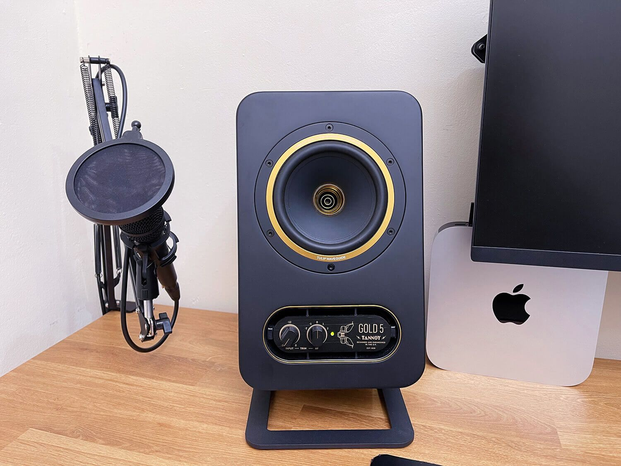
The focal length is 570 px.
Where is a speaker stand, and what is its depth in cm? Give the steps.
Pixel: (329, 437)
Endpoints: (246, 429), (411, 427)
Size in pixels = √((411 − 246)² + (429 − 427)²) = 165 px
Real size ≈ 16.8 cm
Depth = focal length × real size ÷ size in pixels = 570 × 16.8 ÷ 165 = 58.0 cm
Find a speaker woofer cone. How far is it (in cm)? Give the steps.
Pixel: (327, 199)
Endpoints: (269, 212), (392, 183)
Size in pixels = √((392 − 269)² + (212 − 183)²) = 126 px
Real size ≈ 13.3 cm
Depth = focal length × real size ÷ size in pixels = 570 × 13.3 ÷ 126 = 60.2 cm
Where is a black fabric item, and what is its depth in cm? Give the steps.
Pixel: (119, 178)
Endpoints: (75, 191), (164, 165)
Size in pixels = √((164 − 75)² + (191 − 165)²) = 93 px
Real size ≈ 8.8 cm
Depth = focal length × real size ÷ size in pixels = 570 × 8.8 ÷ 93 = 53.9 cm
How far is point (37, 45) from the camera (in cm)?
77.5
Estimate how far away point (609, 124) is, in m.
0.590
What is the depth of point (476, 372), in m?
0.703
